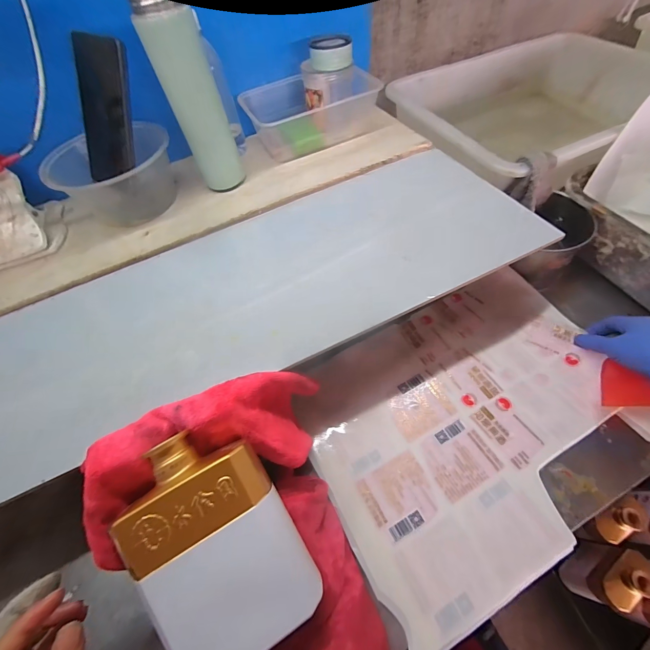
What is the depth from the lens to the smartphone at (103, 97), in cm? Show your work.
Edges: (96, 34), (117, 176)
Physical span parallel to the image plane ~ 19.0 cm
Span in the image = sqrt((117 - 96)**2 + (176 - 34)**2) = 144 px
Focal length ~ 300 px
Distance = focal length * physical span / span in the image = 300 * 19.0 / 144 = 39.6 cm
